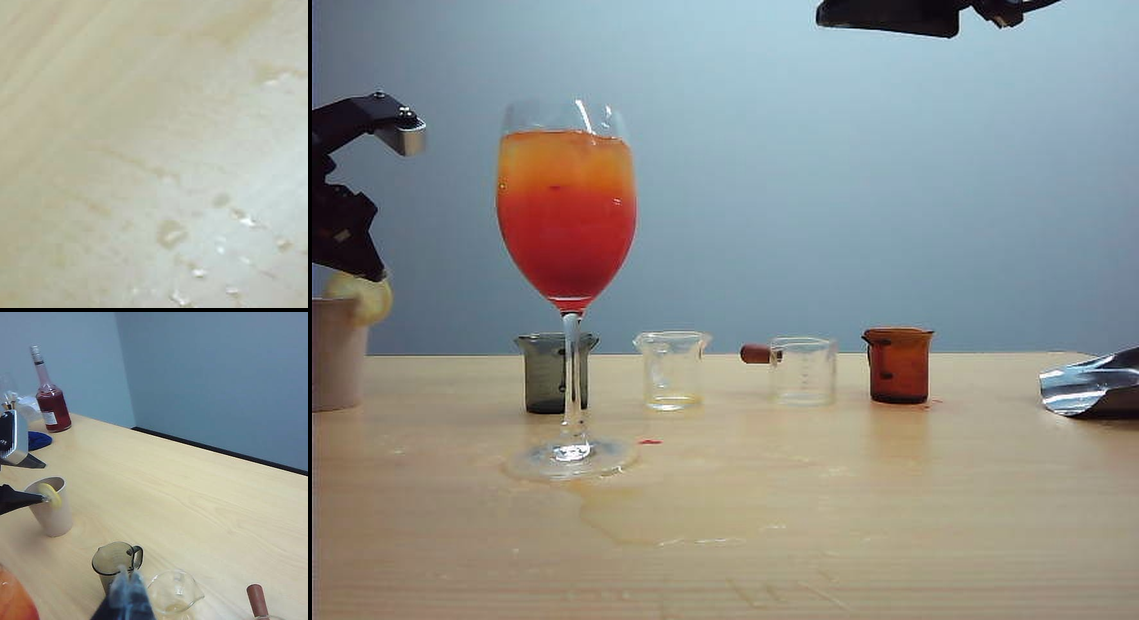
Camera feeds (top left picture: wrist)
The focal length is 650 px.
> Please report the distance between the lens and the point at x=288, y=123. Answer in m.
0.244 m
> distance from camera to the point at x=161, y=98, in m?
0.276 m
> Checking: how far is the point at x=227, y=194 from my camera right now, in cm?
24.6 cm
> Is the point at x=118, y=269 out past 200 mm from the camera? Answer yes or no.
yes
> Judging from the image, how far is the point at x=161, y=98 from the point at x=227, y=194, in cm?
5.5 cm
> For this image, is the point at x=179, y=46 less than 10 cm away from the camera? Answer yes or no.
no
